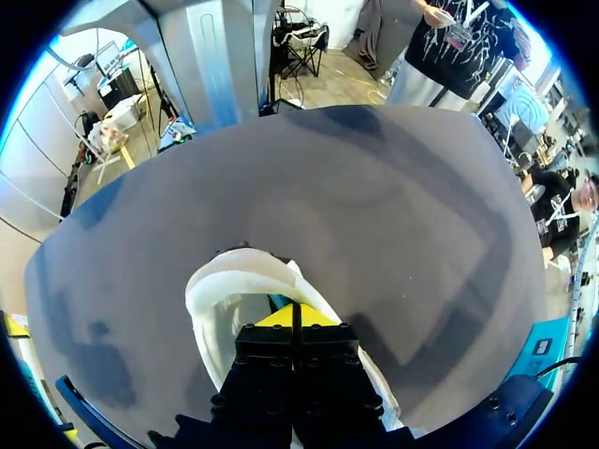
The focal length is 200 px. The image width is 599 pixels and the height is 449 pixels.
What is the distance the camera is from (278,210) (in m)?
0.213

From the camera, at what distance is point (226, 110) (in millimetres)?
479

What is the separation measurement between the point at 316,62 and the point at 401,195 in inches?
87.32

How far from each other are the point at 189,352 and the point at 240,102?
60.4 cm

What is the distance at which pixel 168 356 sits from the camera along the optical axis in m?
0.148

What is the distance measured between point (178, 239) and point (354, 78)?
2.348 m

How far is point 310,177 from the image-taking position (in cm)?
23.0

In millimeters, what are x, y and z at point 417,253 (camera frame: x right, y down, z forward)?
(145, 30, 208)

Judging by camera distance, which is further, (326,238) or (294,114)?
(294,114)

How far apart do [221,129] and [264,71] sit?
419 mm

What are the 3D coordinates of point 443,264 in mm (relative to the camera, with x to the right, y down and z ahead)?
(190, 46, 205)

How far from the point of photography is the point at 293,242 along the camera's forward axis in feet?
0.665

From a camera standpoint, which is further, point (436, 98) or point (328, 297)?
point (436, 98)

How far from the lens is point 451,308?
186mm

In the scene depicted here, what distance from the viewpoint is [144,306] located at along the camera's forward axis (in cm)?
16.4

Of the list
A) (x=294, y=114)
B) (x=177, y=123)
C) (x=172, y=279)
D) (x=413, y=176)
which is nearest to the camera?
(x=172, y=279)

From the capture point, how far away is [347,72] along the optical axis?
5.551 ft
